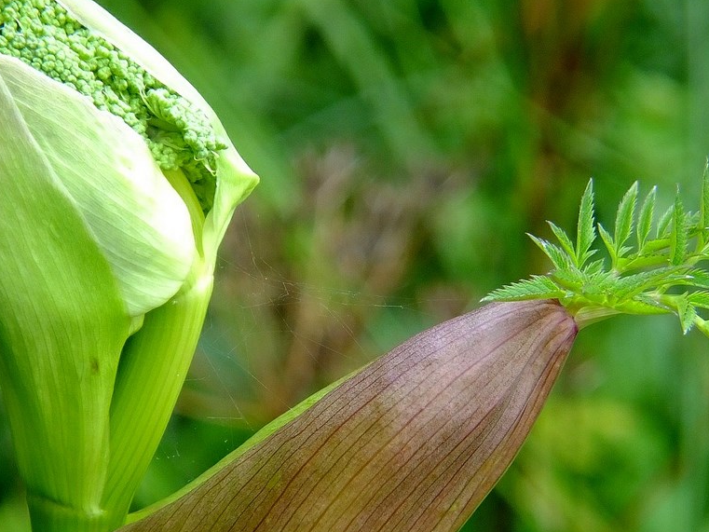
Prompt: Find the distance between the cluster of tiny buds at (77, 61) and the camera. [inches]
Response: 7.1 inches

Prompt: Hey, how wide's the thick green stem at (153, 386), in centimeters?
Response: 0.7 centimeters

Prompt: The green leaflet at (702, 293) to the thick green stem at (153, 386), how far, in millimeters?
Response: 63 millimeters

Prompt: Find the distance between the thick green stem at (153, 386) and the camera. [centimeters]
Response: 19.2 centimeters

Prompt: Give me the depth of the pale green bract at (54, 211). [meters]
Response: 0.179 meters

